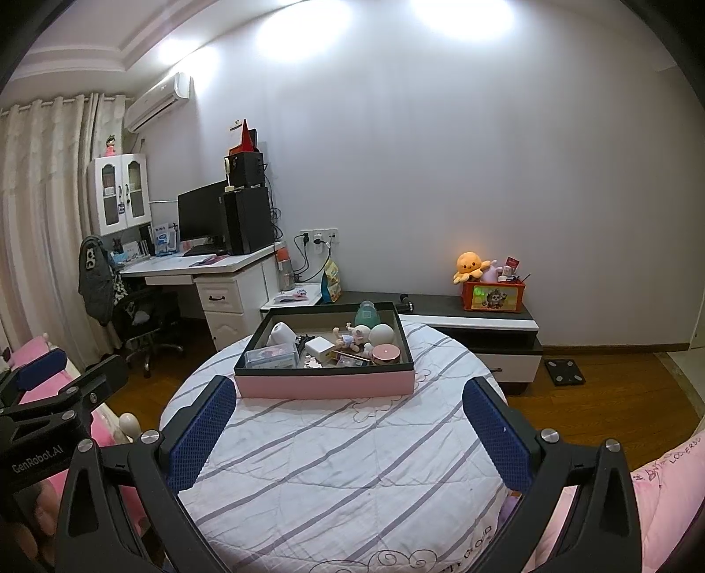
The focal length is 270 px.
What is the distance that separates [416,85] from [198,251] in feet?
5.735

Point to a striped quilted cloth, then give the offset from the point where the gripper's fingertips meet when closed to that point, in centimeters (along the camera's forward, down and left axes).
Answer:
(344, 462), offset (16.2, 15.9, 0.5)

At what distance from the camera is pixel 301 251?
1.685 metres

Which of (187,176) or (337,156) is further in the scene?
(187,176)

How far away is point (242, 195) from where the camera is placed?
131.4 cm

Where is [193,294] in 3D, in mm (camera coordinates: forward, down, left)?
(2139, -73, 1358)

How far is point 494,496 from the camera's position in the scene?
21.0 centimetres

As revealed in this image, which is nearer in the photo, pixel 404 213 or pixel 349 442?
pixel 349 442

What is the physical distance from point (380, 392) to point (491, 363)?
105.5 cm

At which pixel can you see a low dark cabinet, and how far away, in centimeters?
[458,310], 134.3 centimeters

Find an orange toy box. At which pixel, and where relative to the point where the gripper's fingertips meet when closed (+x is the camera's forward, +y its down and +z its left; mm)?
(493, 295), offset (1122, -72, -746)

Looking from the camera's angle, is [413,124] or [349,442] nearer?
[349,442]

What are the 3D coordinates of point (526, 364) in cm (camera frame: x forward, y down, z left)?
(114.6, 31.8, -91.7)

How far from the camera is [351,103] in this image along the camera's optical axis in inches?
49.16

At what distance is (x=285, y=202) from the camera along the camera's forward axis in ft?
5.242

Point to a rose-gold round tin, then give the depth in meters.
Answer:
(387, 354), 0.414 meters

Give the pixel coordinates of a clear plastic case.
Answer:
[269, 357]

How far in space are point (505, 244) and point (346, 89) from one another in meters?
1.281

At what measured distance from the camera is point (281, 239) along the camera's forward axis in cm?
170.1

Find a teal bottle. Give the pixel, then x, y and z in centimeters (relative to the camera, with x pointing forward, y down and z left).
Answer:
(366, 313), at (55.6, 2.2, -4.0)

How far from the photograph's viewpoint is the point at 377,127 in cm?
127.4

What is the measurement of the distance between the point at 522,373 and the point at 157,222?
3014 millimetres

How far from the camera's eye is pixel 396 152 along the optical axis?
130.8 centimetres
